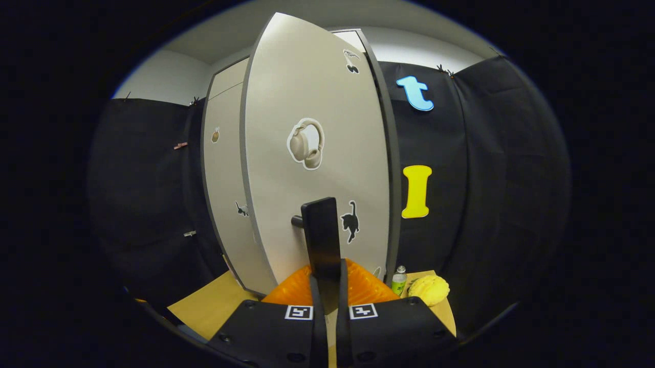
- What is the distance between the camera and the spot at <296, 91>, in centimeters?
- Close to 12.1 cm.
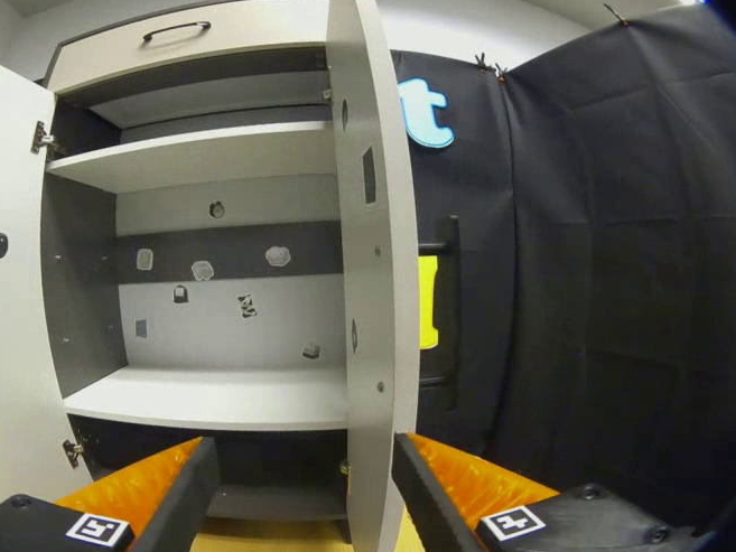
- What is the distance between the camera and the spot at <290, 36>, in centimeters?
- Close to 42.0 cm.
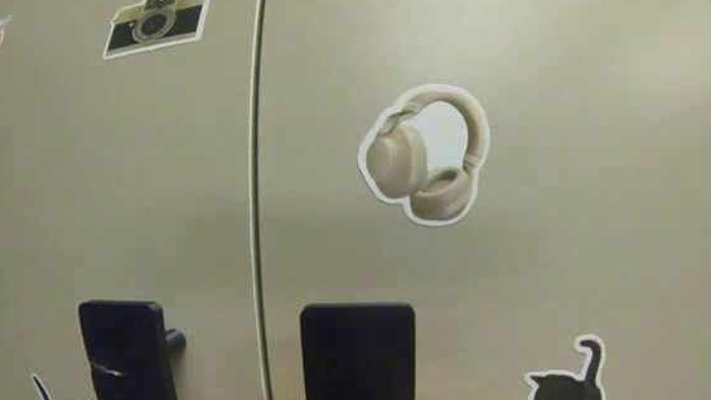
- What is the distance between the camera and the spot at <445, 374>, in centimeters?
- Close to 12.3 cm.
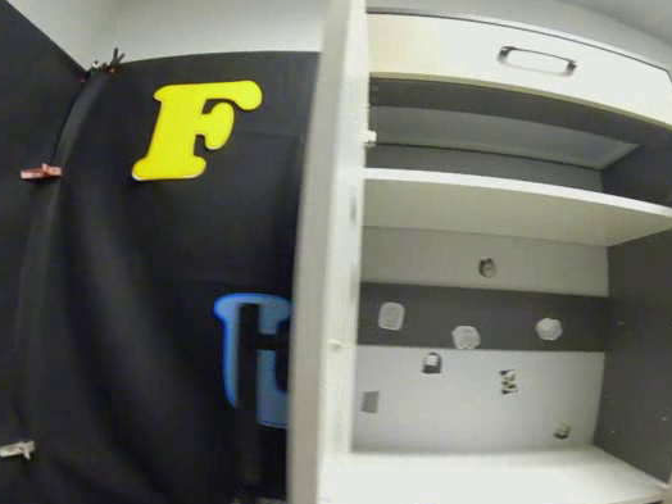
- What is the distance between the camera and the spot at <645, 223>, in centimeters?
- Close to 50.0 cm.
